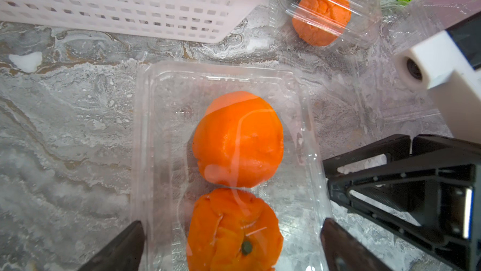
In a depth image where larger numbers mean farther from the camera, which would have the smaller value, the bright orange near (236,239) or the lumpy orange fruit near (317,3)?
Answer:
the bright orange
Raising the minimum range of a depth filter until one of the bright orange near (236,239) or the lumpy orange fruit near (317,3) is dropped, which goes first?
Answer:
the bright orange
Pushing the lumpy orange fruit near (317,3) away from the bright orange near (236,239): left or right, camera view?
Answer:
right
If the lumpy orange fruit near (317,3) tows the bright orange near (236,239) behind it, which way is the pair heading in the image, right or left?
Answer:
right
